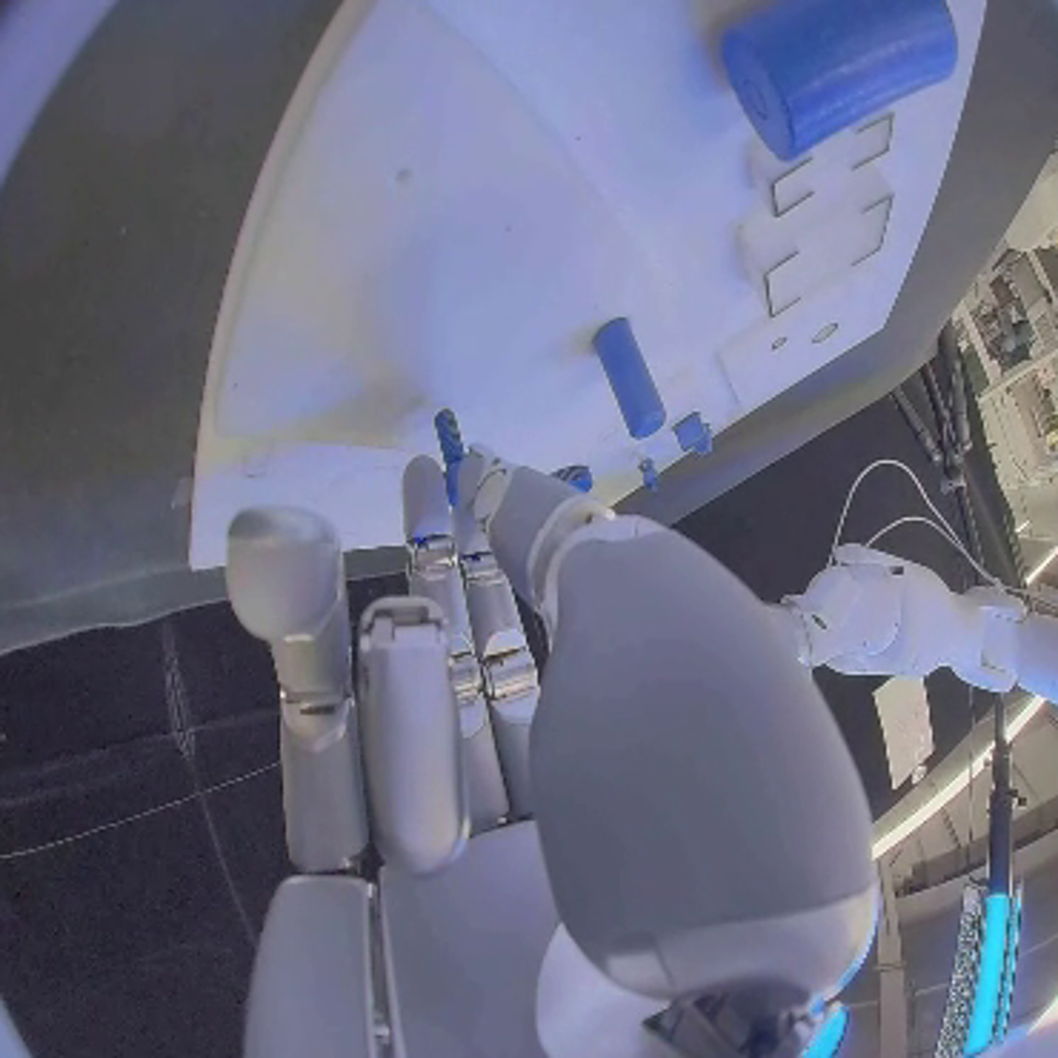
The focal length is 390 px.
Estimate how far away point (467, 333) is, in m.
0.12
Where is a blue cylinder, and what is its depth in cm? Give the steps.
Location: (619, 347)
Edge pixels: (609, 325), (652, 434)
Apparent size = √((652 − 609)² + (434 − 325)²) = 117 px
Physical size ≈ 4.1 cm
Depth = focal length × physical size / apparent size = 390 × 4.1 / 117 = 13.7 cm
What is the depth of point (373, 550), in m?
0.27
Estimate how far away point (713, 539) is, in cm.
77.3
